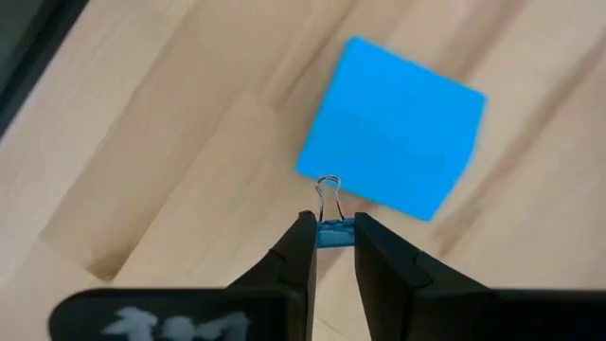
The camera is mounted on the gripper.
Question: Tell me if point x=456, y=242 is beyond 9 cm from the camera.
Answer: Yes

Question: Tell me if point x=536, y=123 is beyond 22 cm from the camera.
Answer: No

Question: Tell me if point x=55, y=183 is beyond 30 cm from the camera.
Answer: No

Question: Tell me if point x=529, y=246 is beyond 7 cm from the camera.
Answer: Yes

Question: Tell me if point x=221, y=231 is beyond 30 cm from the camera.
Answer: No

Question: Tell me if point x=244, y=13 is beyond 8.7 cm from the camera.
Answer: Yes

